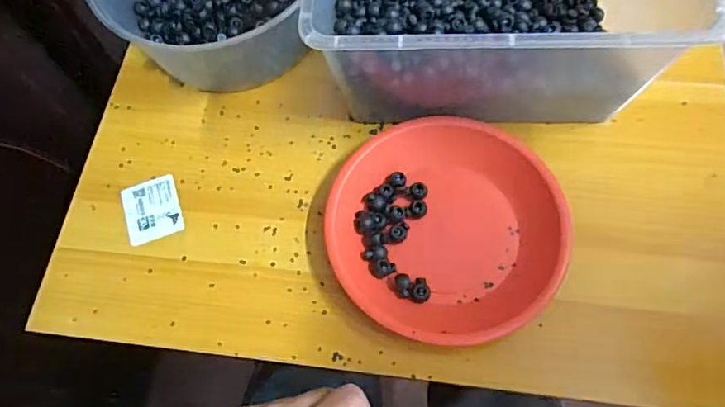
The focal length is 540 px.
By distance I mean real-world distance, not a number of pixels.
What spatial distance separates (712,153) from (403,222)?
28.1 cm

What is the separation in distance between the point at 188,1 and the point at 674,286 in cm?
52.7

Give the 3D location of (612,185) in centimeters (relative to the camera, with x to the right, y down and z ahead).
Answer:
(23.3, -1.7, 50.4)

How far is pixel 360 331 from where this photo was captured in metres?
0.439

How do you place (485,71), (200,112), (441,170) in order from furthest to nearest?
(200,112) → (441,170) → (485,71)

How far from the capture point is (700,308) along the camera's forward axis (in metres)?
0.457

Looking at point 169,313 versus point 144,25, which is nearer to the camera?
point 169,313

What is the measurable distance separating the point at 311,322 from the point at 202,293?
98mm

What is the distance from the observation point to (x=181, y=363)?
989mm

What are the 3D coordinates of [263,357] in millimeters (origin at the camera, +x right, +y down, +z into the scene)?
(-81, 125, 439)

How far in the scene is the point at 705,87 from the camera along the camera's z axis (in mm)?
507

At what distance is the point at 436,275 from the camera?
0.453 metres

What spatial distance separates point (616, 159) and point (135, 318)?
0.454 m

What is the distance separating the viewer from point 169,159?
1.682ft

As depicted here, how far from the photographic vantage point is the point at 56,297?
1.512 feet

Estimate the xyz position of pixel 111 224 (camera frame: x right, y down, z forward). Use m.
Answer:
(-0.229, 0.020, 0.489)

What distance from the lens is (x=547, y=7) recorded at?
0.518 m

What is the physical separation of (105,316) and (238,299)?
114 millimetres

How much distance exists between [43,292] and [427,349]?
0.334 metres

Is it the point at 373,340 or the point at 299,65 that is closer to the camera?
the point at 373,340

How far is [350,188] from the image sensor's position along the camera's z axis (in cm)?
46.9

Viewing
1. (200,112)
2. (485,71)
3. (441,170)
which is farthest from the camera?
(200,112)
